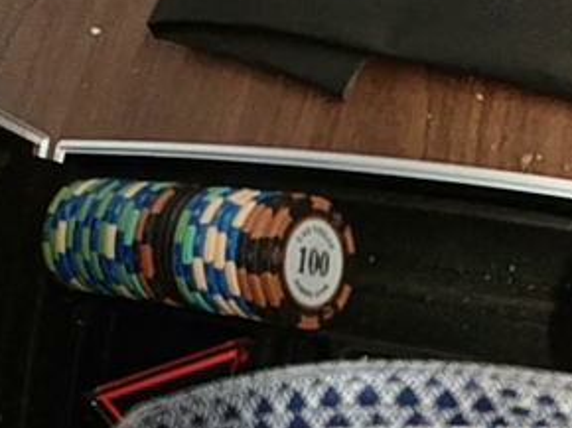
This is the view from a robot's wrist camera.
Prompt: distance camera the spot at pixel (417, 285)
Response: 20.5 cm.

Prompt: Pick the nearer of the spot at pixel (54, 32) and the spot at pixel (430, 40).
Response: The spot at pixel (430, 40).

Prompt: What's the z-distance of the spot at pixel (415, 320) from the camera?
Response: 20.1 cm.

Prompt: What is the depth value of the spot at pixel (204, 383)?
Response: 22.0 cm.

